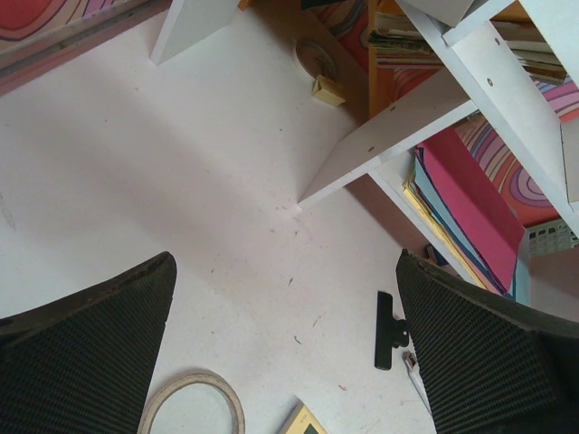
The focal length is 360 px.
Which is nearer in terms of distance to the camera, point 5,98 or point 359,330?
point 5,98

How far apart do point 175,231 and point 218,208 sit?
57 mm

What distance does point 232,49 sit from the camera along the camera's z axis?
0.492 metres

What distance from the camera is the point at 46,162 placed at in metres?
0.306

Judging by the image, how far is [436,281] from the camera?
10.6cm

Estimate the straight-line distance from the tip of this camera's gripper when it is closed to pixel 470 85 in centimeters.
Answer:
22.9

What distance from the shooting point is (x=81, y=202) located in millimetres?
312

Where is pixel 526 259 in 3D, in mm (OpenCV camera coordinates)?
(335, 61, 499)

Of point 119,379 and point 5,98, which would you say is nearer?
point 119,379

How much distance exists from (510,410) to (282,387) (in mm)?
326

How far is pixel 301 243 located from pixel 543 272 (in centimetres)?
35.7

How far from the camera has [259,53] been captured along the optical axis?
0.521 meters

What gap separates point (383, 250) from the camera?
53.2 cm

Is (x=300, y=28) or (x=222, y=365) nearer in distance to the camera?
(x=222, y=365)

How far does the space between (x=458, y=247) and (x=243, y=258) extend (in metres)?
0.245

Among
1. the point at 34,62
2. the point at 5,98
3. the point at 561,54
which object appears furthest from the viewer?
the point at 34,62

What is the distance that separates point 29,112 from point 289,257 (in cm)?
29.4

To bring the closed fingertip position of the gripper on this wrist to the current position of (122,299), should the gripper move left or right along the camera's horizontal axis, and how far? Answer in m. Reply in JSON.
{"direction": "left", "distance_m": 0.047}

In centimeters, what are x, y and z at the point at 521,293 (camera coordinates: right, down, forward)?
(30.3, 10.0, 46.0)

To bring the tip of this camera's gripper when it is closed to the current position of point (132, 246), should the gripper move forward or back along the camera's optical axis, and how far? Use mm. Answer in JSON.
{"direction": "forward", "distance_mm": 175}

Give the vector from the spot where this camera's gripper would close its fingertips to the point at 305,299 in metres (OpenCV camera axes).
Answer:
(0.020, 0.080, 0.268)

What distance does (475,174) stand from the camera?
49.3 centimetres

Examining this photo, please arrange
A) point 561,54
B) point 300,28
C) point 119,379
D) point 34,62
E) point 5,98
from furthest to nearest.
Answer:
point 300,28 → point 34,62 → point 561,54 → point 5,98 → point 119,379

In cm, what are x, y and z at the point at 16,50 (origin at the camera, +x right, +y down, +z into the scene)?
(-28.5, -17.4, 36.8)

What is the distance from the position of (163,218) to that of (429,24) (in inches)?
11.18

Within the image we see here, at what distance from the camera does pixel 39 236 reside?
285 mm

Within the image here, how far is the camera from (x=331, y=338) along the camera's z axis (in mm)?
421
